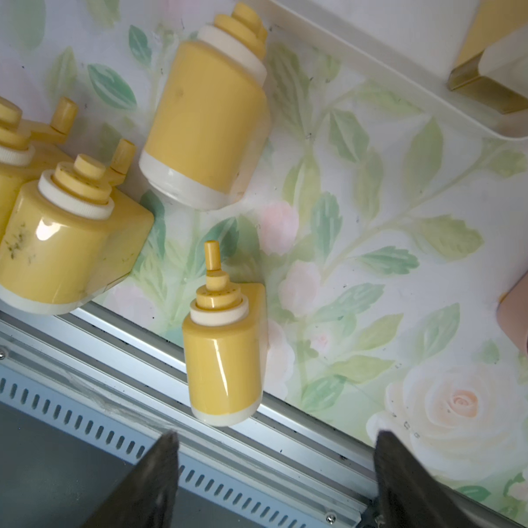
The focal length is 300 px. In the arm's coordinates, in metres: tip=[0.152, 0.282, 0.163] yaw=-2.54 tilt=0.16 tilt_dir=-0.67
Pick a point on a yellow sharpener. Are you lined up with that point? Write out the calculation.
Yellow sharpener: pixel (224, 327)
Going straight down, the gripper lands at: (288, 280)
Error right in the picture ~ -0.035 m
Error up in the picture ~ 0.001 m
Picture right, in the arm's axes = (cos(yaw), sin(yaw)) = (cos(-2.54), sin(-2.54)) = (-0.824, -0.566)
Picture up, in the arm's axes = (-sin(yaw), cos(yaw)) = (0.566, -0.824)
Move = error right * picture right + error up * picture up = -0.035 * (-0.824, -0.566) + 0.001 * (0.566, -0.824) = (0.029, 0.019) m
Goal = tip + move = (0.152, 0.282) + (0.029, 0.019) = (0.181, 0.301) m
Distance to move = sqrt(0.029**2 + 0.019**2) = 0.035 m
Lined up (within 0.02 m)? 0.035 >= 0.02, so no
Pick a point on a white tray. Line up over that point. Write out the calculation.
White tray: pixel (397, 39)
Going straight down, the gripper lands at: (288, 280)
Error right in the picture ~ 0.068 m
Error up in the picture ~ 0.155 m
Picture right, in the arm's axes = (cos(yaw), sin(yaw)) = (cos(-2.54), sin(-2.54)) = (-0.824, -0.566)
Picture up, in the arm's axes = (-sin(yaw), cos(yaw)) = (0.566, -0.824)
Move = error right * picture right + error up * picture up = 0.068 * (-0.824, -0.566) + 0.155 * (0.566, -0.824) = (0.032, -0.166) m
Goal = tip + move = (0.152, 0.282) + (0.032, -0.166) = (0.184, 0.116) m
Distance to move = sqrt(0.032**2 + (-0.166)**2) = 0.169 m
Lined up to begin with (within 0.02 m)? 0.169 >= 0.02, so no
